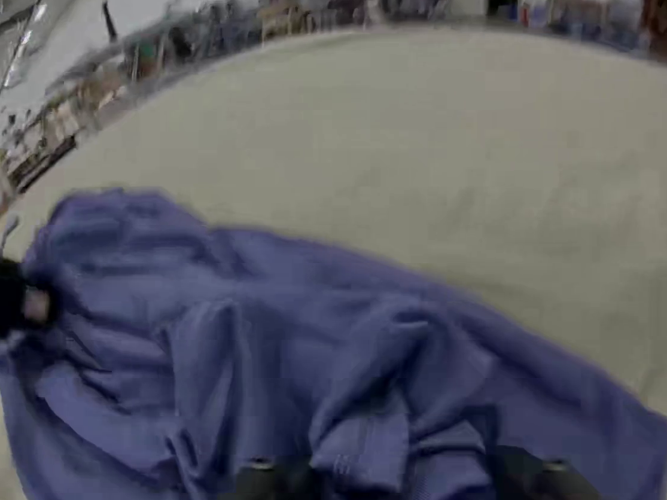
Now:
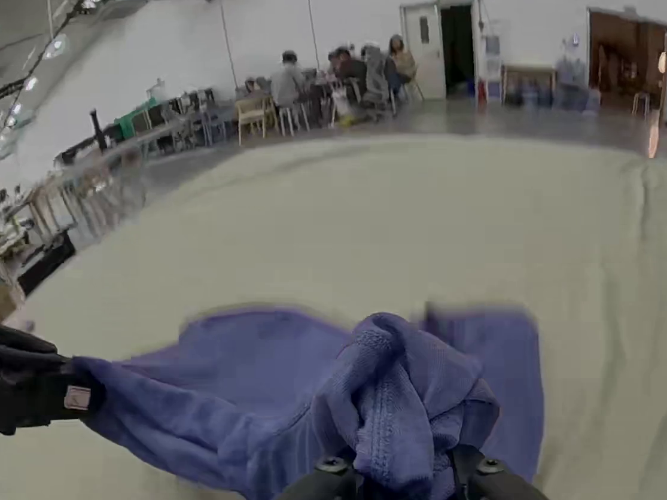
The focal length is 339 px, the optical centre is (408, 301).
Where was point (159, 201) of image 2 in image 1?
[172, 84]
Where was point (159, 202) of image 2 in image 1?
[171, 85]
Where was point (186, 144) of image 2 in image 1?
[206, 54]
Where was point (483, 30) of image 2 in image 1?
out of view
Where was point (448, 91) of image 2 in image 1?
[489, 10]
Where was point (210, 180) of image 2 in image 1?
[232, 61]
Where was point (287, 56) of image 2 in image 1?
out of view
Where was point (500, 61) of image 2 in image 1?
out of view
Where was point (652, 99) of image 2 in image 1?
out of view
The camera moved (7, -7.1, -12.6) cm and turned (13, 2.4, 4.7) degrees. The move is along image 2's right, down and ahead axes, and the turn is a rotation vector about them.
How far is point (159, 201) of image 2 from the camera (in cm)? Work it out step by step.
In image 1: (172, 84)
Lens distortion: too large to triangulate
Estimated depth ≈ 95.3 cm
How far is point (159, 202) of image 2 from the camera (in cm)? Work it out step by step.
In image 1: (171, 85)
Lens distortion: too large to triangulate
Estimated depth ≈ 94.2 cm
